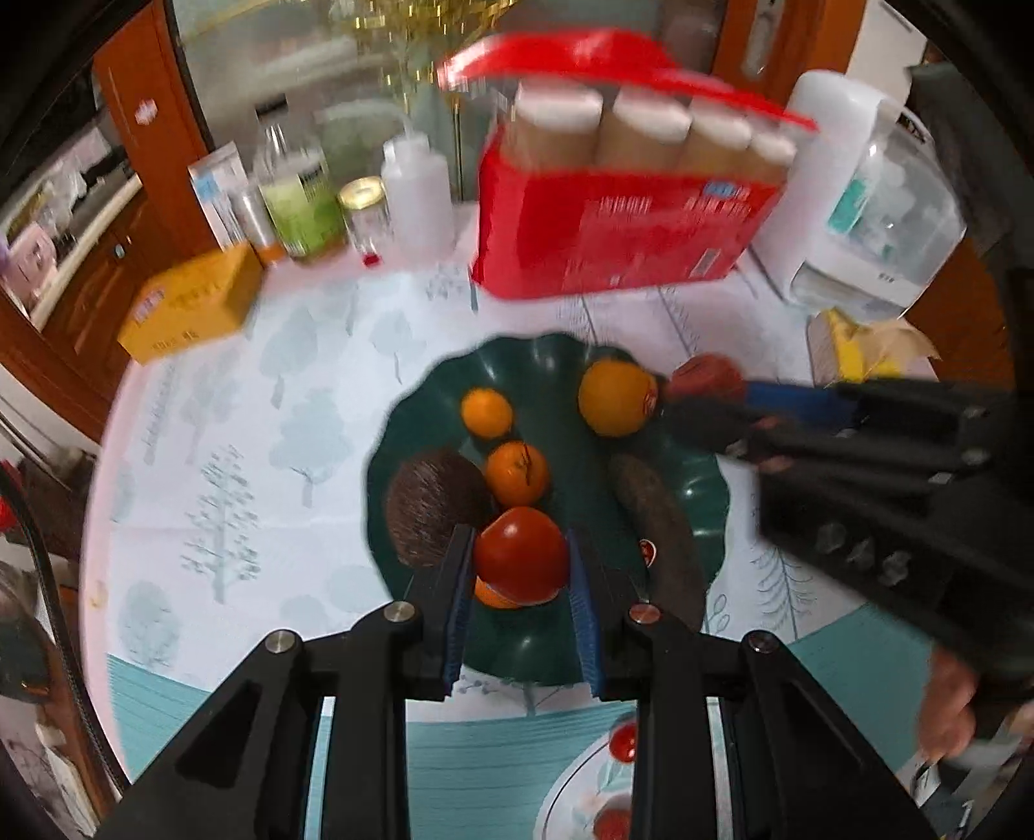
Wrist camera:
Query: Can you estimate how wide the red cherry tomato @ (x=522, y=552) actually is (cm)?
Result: Approximately 3 centimetres.
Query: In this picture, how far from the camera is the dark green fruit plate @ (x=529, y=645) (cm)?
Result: Approximately 22 centimetres.
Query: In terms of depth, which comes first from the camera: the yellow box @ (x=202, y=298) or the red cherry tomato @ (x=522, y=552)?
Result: The red cherry tomato.
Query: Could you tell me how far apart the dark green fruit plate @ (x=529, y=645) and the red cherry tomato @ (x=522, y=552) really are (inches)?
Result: Approximately 6 inches.
